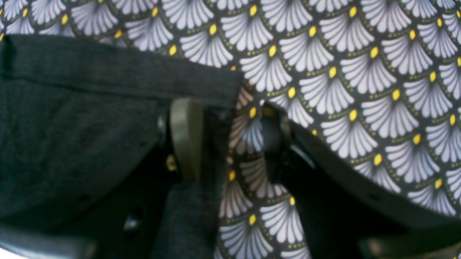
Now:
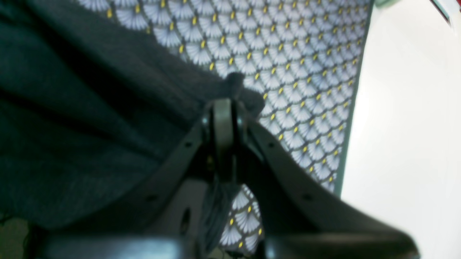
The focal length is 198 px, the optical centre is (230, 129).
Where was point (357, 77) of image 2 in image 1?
out of view
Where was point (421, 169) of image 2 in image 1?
out of view
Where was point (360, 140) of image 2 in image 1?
out of view
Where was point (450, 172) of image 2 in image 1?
out of view
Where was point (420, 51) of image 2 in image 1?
out of view
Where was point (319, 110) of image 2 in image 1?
out of view
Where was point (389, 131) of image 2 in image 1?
out of view
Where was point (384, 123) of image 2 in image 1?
out of view
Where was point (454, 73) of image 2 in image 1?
out of view
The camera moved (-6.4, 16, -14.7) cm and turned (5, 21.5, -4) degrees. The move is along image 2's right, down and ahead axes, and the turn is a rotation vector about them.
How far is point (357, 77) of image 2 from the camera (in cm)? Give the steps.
In image 1: out of view, so can't triangulate
Depth by eye ≈ 32.9 cm
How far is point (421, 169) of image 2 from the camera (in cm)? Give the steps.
In image 1: out of view, so can't triangulate
Depth by eye ≈ 37.3 cm
